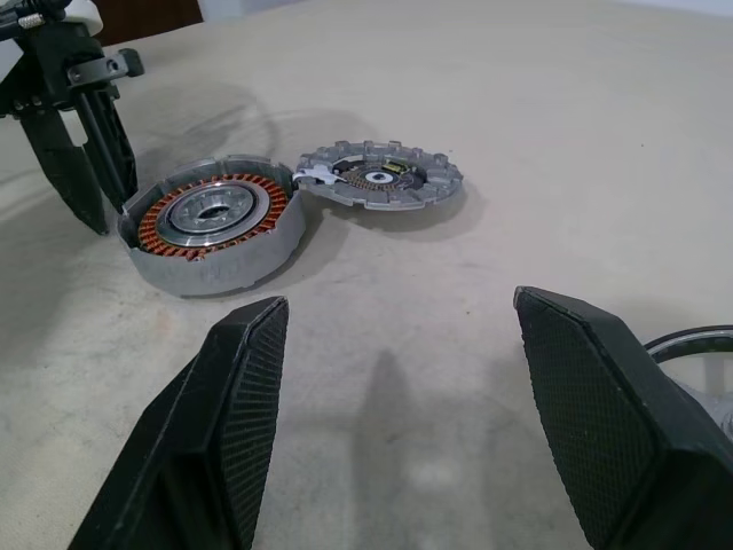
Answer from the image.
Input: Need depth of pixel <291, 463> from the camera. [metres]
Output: About 0.14 m
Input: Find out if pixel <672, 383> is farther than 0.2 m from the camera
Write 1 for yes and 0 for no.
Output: 0
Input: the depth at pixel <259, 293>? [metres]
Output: About 0.19 m
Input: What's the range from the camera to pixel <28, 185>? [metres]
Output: About 0.28 m
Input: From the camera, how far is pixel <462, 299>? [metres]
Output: About 0.18 m
